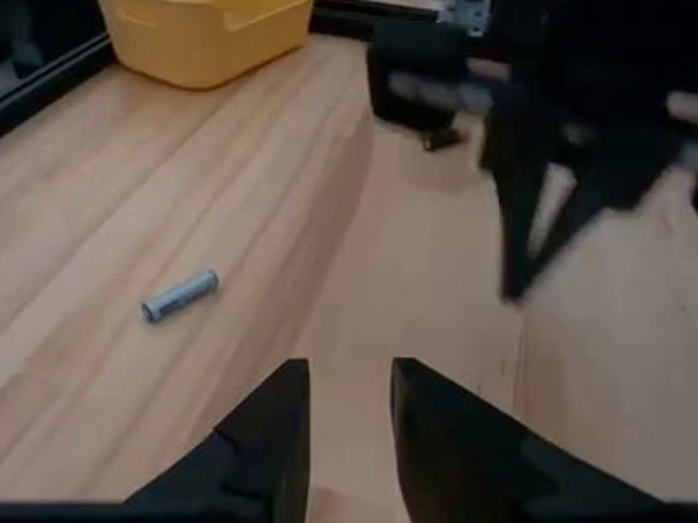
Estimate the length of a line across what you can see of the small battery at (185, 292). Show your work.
Actual size ~ 4.3 cm
Edges: (144, 315), (215, 277)
Size in the image = sqrt((215 - 144)**2 + (315 - 277)**2) = 81 px
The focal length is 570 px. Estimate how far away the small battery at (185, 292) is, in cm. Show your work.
Depth = focal length * actual size / size in the image = 570 * 4.3 / 81 = 30.3 cm
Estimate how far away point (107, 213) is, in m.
0.359
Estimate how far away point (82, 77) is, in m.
0.500
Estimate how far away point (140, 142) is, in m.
0.429
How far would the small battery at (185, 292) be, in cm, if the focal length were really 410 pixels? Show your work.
Depth = focal length * actual size / size in the image = 410 * 4.3 / 81 = 21.8 cm
